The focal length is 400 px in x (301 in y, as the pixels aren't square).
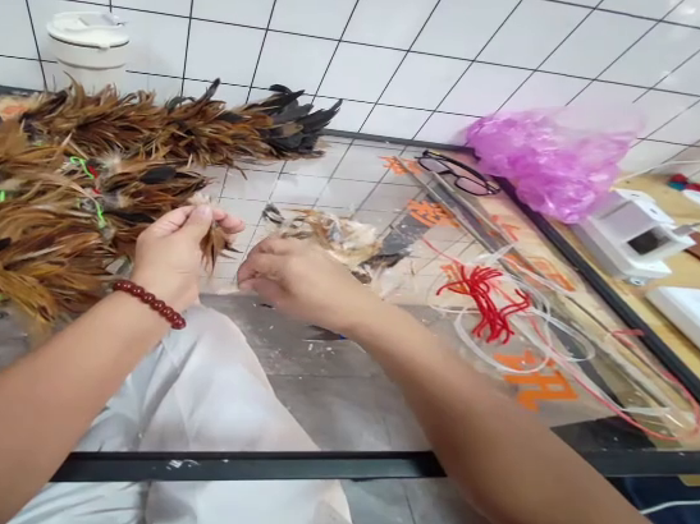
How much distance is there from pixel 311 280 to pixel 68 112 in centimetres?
37.3

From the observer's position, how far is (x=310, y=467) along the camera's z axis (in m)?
0.297

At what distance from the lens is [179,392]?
389 mm

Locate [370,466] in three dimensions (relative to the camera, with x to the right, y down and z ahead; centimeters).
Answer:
(0.9, 18.8, 31.6)

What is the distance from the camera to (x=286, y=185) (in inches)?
31.56

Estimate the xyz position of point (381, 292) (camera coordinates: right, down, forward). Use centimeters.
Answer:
(2.6, 3.8, 43.0)

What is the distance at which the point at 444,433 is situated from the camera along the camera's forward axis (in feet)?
1.017

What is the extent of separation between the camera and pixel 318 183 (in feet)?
2.698

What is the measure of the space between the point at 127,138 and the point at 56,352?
34.6cm

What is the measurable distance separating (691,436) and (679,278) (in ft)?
1.174

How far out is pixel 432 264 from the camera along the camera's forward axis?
0.506 metres

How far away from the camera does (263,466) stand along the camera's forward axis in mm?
282

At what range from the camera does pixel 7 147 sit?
26.2 centimetres

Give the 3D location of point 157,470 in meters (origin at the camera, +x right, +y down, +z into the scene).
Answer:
(-0.121, 0.176, 0.248)

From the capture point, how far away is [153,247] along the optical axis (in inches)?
11.05

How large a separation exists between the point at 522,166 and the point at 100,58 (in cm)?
59.9

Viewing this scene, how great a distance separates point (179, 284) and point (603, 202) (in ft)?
1.975

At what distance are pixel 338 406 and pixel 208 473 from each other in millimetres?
1027
